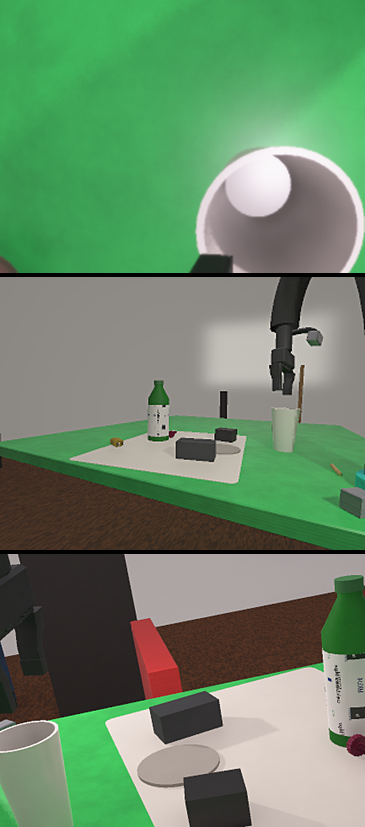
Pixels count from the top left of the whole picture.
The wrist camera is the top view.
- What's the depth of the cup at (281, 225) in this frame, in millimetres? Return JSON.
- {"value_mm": 243}
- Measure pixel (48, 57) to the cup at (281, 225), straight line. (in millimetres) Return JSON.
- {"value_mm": 190}
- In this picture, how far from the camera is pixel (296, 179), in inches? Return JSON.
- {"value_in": 9.8}
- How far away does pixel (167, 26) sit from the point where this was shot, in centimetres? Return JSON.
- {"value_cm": 27.1}
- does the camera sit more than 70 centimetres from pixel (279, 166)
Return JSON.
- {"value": false}
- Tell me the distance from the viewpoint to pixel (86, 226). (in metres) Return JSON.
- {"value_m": 0.284}
